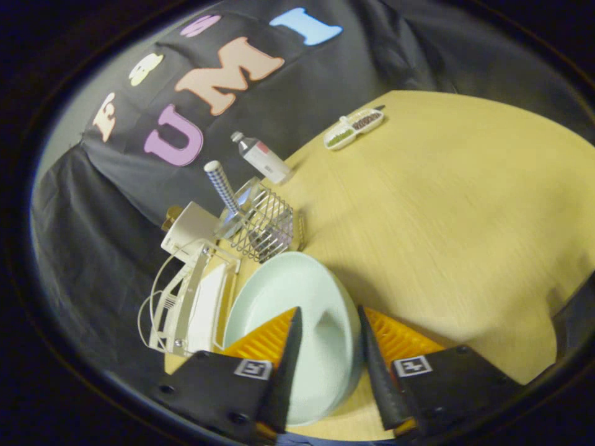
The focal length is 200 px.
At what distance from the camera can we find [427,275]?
0.401 ft

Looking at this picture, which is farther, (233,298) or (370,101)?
(370,101)

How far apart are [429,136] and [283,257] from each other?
27.4 centimetres

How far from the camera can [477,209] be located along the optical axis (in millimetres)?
118

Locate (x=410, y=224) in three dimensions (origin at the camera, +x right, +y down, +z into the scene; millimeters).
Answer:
(101, 1, 163)

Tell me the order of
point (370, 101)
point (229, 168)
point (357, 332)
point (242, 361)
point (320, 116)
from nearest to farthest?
point (242, 361)
point (357, 332)
point (370, 101)
point (320, 116)
point (229, 168)

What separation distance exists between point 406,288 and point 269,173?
41.4 cm

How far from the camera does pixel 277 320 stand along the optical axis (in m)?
0.124

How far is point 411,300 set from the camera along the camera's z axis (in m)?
0.119

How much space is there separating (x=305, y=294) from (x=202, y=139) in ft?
2.775

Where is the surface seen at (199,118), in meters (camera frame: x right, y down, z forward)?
(-0.430, -0.495, 0.664)

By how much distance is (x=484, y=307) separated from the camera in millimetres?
74

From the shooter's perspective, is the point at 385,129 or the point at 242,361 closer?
the point at 242,361

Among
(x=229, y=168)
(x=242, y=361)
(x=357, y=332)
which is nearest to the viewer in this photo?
(x=242, y=361)

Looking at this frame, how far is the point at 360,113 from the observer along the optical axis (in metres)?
0.429

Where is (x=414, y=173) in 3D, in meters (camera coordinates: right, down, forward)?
(0.132, -0.068, 0.200)

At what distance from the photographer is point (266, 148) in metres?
0.451

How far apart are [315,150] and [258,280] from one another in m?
0.403

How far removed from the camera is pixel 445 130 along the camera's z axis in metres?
0.207

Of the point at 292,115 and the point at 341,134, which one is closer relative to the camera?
the point at 341,134

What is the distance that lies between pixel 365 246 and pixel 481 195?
12.5 cm

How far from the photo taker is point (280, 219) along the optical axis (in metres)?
0.273

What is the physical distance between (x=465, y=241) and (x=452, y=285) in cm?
4.1
